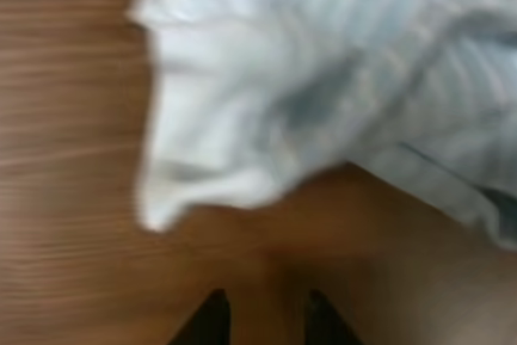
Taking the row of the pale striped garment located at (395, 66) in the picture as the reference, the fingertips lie below it.
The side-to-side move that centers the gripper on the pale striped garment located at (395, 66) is 43 mm right.
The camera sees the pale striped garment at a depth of 130 mm.
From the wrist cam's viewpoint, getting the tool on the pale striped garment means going up.
